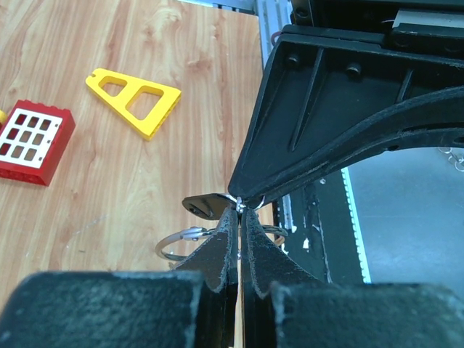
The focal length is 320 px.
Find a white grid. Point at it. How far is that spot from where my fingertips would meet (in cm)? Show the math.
Where the fingertips would meet: pixel (240, 214), depth: about 14.9 cm
White grid: pixel (25, 115), depth: about 38.7 cm
Ahead = object depth - fingertip depth = 38.7 - 14.9 = 23.8 cm
Right of the fingertips: about -27.0 cm
Down from the fingertips: about -9.4 cm
Straight-line distance = sqrt(ahead^2 + right^2 + down^2) = sqrt(23.8^2 + (-27.0)^2 + (-9.4)^2) = 37.2 cm
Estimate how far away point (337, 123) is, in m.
0.143
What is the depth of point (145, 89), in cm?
47.7
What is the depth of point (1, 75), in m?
0.436
